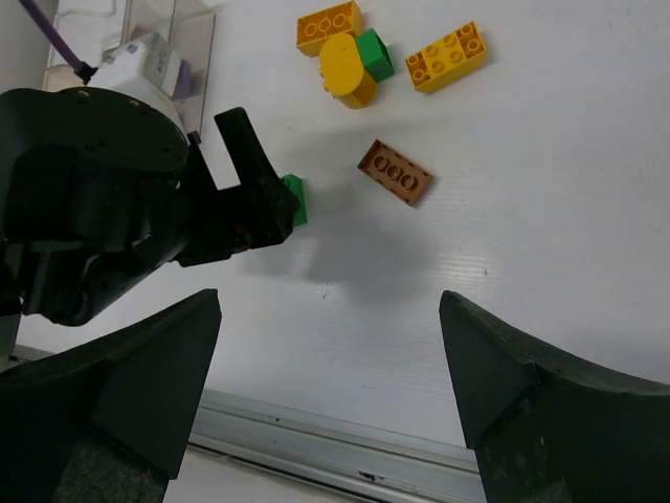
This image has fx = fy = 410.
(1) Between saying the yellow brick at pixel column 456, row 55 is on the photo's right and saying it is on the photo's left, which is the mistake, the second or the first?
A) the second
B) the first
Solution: A
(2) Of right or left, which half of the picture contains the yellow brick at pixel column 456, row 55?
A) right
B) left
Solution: A
